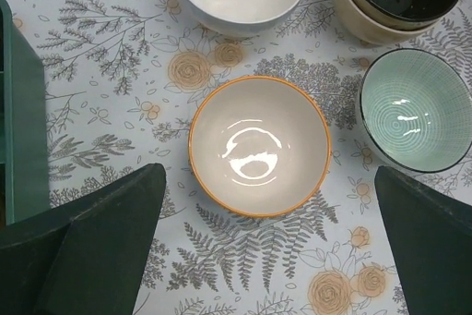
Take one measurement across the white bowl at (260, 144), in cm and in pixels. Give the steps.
True span ≈ 11.1 cm
Edge pixels: (259, 77), (259, 215)
Span in the image = 215 - 77 = 138 px
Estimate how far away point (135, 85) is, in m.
0.324
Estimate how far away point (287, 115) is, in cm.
32.7
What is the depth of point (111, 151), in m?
0.306
